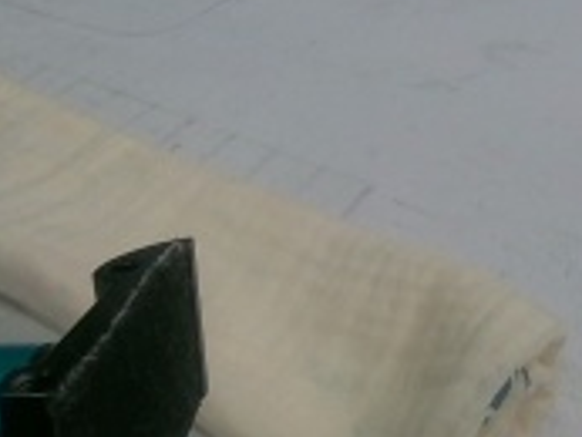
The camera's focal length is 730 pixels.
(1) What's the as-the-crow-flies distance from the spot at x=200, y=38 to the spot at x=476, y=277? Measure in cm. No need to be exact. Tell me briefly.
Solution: It's about 20 cm.
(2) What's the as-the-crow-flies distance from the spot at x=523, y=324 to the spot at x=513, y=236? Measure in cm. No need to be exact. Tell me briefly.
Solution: It's about 7 cm.
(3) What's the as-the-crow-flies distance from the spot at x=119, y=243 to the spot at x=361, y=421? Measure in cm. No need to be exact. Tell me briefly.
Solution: It's about 8 cm.
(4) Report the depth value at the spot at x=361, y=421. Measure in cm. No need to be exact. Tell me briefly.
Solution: Roughly 16 cm from the viewpoint.
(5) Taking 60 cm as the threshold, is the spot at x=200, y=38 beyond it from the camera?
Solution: No
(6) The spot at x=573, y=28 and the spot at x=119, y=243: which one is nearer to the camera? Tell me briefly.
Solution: The spot at x=119, y=243 is nearer the lens.
